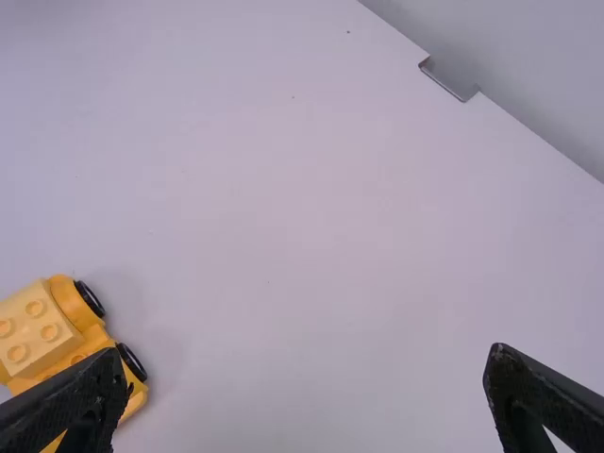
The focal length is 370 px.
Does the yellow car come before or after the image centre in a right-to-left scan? After.
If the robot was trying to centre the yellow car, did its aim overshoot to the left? No.
